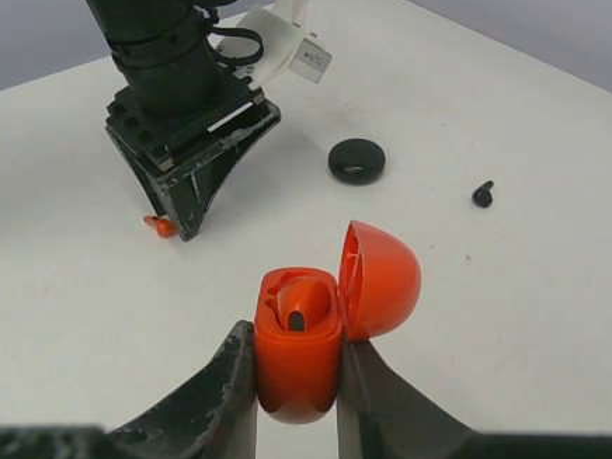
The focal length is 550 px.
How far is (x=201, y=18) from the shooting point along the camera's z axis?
0.328m

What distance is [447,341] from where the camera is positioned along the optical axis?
34.9cm

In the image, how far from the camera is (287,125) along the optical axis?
54.0 cm

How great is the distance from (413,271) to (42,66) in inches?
28.19

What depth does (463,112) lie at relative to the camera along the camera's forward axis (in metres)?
0.549

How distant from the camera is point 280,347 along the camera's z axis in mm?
116

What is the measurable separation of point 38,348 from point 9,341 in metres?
0.024

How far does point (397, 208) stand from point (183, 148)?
7.12 inches

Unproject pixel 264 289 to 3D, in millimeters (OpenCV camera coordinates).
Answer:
(-10, 15, 135)

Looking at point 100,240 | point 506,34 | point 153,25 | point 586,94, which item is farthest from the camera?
point 506,34

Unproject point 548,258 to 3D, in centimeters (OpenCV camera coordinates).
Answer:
(17.8, 2.2, 40.0)

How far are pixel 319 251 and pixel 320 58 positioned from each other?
141 mm

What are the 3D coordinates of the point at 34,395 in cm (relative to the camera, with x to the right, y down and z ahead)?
(-16.8, 10.2, 32.9)

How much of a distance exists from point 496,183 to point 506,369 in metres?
0.187

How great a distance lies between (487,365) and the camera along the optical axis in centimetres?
33.5

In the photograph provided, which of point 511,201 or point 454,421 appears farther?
point 511,201

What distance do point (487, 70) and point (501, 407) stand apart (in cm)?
41.4

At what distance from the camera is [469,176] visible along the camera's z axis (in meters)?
0.474

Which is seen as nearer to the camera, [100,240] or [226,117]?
[226,117]

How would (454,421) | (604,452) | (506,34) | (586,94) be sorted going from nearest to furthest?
(604,452)
(454,421)
(586,94)
(506,34)

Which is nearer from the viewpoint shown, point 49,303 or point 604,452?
point 604,452

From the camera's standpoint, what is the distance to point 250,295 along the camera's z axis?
38.2 cm

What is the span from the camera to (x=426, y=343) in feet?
1.144
